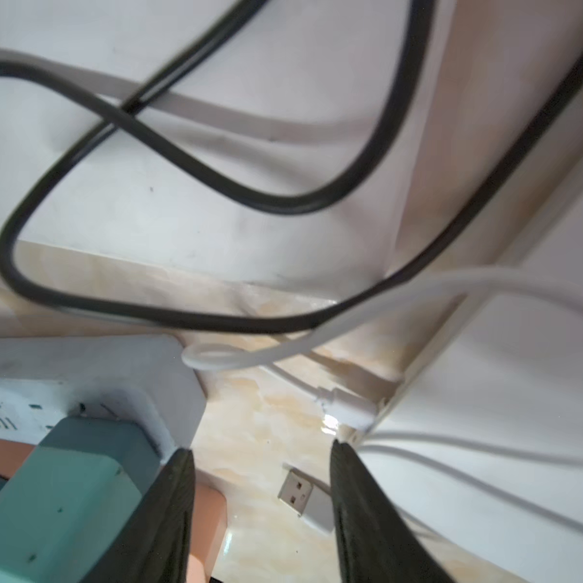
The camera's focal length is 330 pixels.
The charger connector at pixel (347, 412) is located 34mm from the end effector's fingertips.
